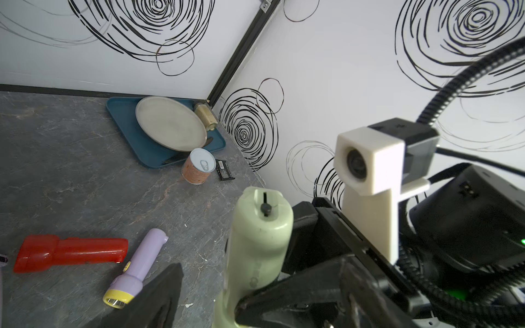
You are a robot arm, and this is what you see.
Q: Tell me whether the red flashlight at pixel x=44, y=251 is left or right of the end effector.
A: Left
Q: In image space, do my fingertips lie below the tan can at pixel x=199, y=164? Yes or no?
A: Yes
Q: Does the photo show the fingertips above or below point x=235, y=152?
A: Below
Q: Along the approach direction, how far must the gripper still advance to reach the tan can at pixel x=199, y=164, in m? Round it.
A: Roughly 0.37 m
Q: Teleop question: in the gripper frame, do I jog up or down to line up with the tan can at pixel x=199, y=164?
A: Down
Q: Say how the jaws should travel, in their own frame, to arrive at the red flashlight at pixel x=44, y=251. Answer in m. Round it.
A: 0.30 m left / 0.12 m down / 0.11 m forward
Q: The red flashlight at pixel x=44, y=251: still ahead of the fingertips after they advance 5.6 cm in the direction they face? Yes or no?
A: Yes
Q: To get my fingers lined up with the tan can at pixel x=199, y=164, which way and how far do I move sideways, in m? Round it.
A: 0.16 m left
